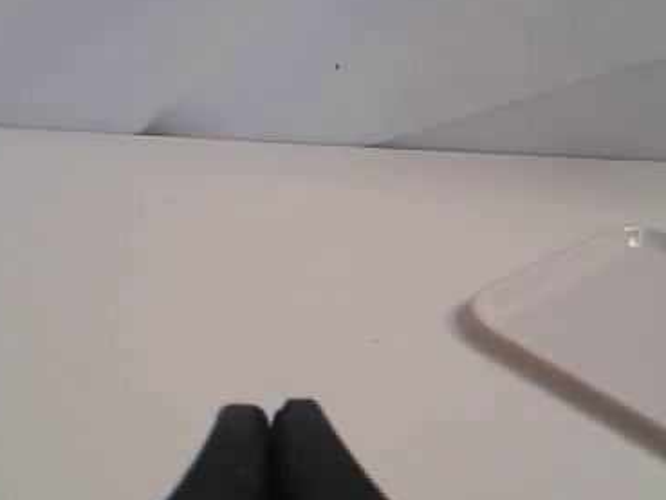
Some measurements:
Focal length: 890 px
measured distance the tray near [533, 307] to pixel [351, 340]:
5 inches
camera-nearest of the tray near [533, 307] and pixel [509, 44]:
The tray near [533, 307]
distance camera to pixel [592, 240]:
23 inches
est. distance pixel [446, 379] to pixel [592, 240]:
7 inches
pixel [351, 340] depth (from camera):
19 inches
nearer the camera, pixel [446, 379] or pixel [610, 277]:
Pixel [446, 379]
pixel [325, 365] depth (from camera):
18 inches
